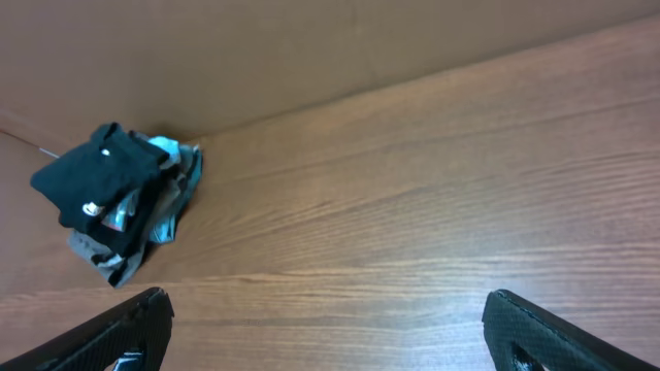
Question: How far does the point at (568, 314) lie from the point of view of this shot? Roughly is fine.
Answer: 37 cm

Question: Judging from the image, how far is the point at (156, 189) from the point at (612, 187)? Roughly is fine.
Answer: 73 cm

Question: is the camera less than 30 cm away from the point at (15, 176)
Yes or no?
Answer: no

